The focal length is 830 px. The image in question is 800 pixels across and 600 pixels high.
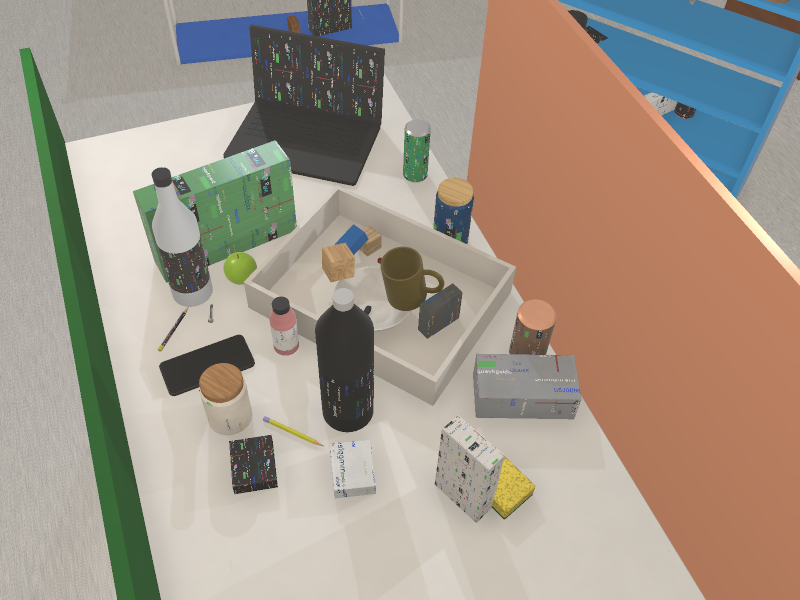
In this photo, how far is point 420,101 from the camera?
121.52 inches

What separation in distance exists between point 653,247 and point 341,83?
2.486 ft

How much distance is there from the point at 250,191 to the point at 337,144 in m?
0.353

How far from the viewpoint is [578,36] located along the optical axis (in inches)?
64.64

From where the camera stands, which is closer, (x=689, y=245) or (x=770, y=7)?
(x=689, y=245)

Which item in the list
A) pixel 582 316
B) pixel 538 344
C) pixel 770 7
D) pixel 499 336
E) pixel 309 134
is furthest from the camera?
pixel 770 7

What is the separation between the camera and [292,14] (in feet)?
11.116

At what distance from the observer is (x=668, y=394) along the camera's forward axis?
1.690m

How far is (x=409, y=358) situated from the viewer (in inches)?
58.48

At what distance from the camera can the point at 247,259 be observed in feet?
5.097

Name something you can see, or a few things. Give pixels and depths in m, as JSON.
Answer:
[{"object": "box", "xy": [253, 464], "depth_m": 1.322}]

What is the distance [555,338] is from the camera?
2.141 meters

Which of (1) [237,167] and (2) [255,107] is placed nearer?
(1) [237,167]

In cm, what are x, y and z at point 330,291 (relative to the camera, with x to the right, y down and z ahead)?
(-13.2, -1.6, 157.7)

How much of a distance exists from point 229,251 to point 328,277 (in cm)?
22.3

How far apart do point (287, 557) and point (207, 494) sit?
0.169 meters

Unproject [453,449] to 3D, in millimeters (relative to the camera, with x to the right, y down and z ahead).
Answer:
(78, 218, 1206)

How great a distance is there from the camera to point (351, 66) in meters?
1.787
